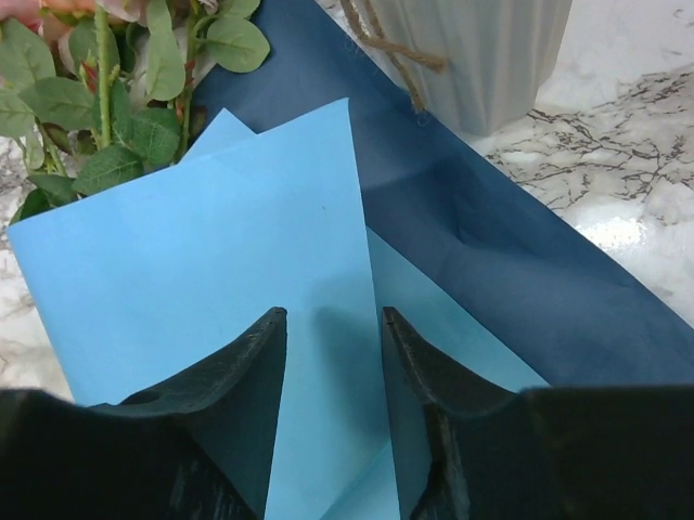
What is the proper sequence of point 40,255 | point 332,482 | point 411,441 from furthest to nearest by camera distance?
1. point 40,255
2. point 332,482
3. point 411,441

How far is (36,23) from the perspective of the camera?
0.927 ft

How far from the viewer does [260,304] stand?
180 millimetres

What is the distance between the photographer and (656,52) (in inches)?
8.15

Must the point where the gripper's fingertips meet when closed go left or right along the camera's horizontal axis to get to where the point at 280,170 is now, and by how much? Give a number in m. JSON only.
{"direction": "left", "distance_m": 0.020}

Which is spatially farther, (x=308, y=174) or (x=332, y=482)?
(x=332, y=482)

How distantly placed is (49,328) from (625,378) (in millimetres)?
304

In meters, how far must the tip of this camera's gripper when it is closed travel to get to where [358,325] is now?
0.017

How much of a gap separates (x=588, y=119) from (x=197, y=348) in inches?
8.87

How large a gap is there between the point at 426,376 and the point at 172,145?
0.783 feet

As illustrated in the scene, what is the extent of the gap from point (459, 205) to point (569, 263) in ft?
0.199

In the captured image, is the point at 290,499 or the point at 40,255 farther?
the point at 40,255

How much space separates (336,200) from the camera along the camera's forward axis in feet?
0.507

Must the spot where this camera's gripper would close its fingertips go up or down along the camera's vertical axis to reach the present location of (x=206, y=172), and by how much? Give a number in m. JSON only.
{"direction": "up", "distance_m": 0.057}

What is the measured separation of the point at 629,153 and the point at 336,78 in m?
0.165

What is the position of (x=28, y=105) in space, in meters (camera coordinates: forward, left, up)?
(0.270, 0.206, 0.101)

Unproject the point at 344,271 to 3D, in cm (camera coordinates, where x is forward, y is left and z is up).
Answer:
(16.0, 0.2, -0.3)

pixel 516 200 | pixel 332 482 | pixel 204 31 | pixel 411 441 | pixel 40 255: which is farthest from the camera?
pixel 204 31

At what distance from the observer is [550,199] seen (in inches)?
8.62

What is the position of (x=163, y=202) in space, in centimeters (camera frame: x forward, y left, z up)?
(19.0, 8.4, 2.7)

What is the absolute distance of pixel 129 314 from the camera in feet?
0.701

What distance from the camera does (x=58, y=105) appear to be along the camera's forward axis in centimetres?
27.1

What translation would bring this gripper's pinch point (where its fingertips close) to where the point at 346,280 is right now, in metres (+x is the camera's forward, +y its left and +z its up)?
(0.012, -0.005, 0.013)

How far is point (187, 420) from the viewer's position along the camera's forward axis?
6.0 centimetres

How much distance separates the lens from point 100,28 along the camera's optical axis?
10.29 inches

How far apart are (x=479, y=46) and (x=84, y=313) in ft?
0.743

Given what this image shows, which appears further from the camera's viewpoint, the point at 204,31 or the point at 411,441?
the point at 204,31
